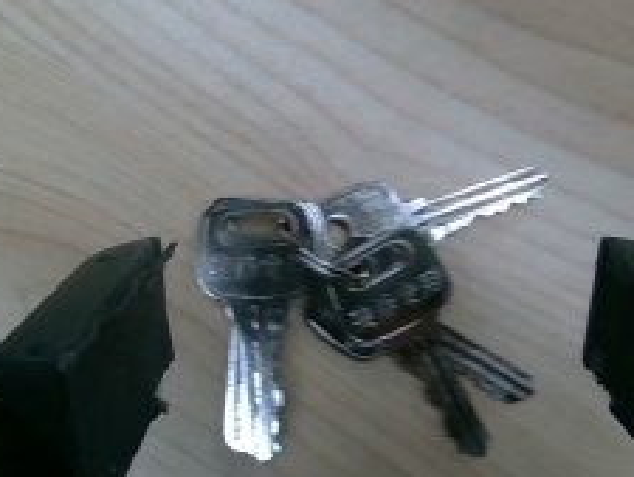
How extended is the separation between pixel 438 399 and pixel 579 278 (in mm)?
41

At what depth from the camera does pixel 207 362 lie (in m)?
0.13

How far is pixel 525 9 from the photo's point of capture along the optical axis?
13.4cm

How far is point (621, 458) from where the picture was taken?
0.13 meters

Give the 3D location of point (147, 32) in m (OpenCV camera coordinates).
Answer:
(-0.035, -0.043, 0.130)

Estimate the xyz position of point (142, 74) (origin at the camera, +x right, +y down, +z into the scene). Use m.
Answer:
(-0.037, -0.034, 0.129)

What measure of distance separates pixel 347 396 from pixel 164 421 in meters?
0.04

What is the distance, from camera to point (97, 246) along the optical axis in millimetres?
128

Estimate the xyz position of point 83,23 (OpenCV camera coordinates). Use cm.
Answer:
(-4.9, -4.5, 12.9)

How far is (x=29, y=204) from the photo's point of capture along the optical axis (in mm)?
128

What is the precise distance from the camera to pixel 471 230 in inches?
5.20

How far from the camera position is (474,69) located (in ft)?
0.44

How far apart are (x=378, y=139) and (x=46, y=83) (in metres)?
0.07

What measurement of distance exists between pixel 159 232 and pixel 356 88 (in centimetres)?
5.2

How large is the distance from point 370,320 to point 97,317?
0.214 ft

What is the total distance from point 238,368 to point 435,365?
0.04 metres

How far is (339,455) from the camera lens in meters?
0.13

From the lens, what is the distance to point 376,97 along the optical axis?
132mm
